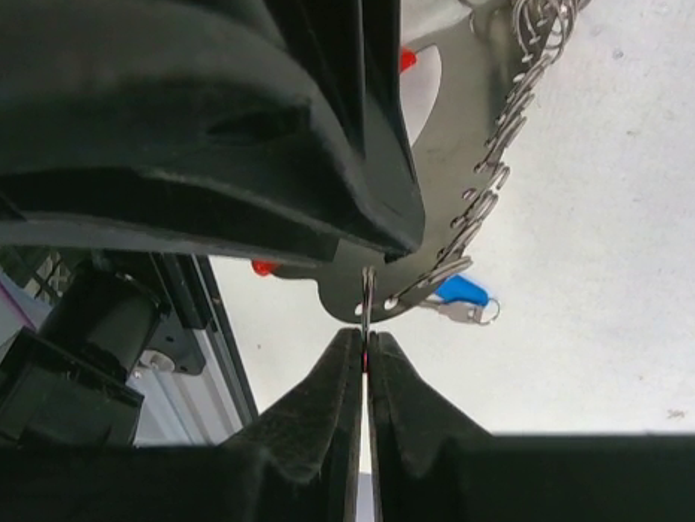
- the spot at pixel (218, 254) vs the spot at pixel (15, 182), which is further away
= spot at pixel (218, 254)
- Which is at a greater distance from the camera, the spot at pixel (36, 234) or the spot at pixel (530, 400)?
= spot at pixel (530, 400)
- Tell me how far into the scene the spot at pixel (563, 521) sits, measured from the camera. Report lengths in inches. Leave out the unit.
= 1.2
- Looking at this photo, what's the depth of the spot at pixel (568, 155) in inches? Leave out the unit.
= 10.4
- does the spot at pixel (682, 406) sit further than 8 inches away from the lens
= Yes.
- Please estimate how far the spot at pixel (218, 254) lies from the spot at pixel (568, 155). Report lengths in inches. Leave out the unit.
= 8.3
